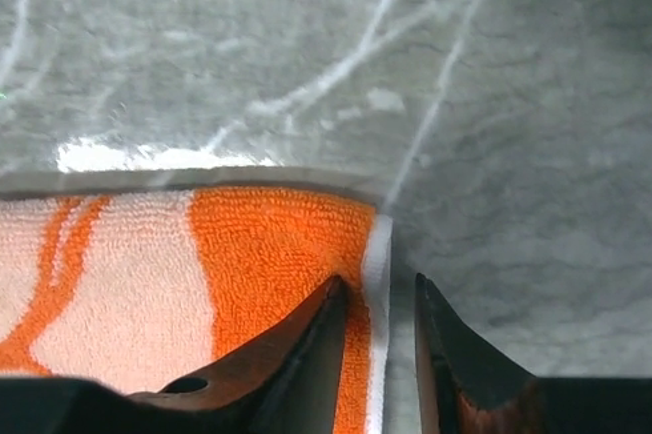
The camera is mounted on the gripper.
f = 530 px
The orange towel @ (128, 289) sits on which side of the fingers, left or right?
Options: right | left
left
